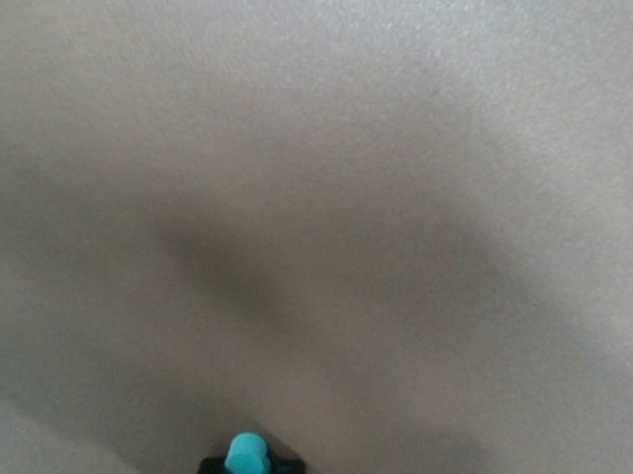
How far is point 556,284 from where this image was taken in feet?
0.455

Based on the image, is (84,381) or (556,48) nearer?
(556,48)

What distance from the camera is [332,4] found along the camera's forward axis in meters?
0.125

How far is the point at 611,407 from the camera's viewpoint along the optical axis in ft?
0.479

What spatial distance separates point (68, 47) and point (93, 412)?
3.42 inches

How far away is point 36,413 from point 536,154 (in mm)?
134

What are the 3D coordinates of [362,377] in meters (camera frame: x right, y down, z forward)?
(0.011, 0.033, 0.146)

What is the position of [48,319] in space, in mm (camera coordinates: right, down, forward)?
(-64, 20, 145)

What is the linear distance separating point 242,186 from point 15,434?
89mm

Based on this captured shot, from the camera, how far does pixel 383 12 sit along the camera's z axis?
4.92 inches

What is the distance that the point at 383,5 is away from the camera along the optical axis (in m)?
0.125

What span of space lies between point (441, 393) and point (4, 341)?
0.106 meters

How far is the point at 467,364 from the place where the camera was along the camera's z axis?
14.4 centimetres

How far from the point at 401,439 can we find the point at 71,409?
0.082 meters

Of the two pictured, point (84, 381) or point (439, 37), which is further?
point (84, 381)

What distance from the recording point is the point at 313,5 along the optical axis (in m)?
0.125

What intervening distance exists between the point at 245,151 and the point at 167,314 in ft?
0.141

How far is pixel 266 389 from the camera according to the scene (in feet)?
0.485

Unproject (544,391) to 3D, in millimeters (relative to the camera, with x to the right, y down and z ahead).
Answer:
(53, 36, 146)

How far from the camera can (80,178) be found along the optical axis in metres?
0.136
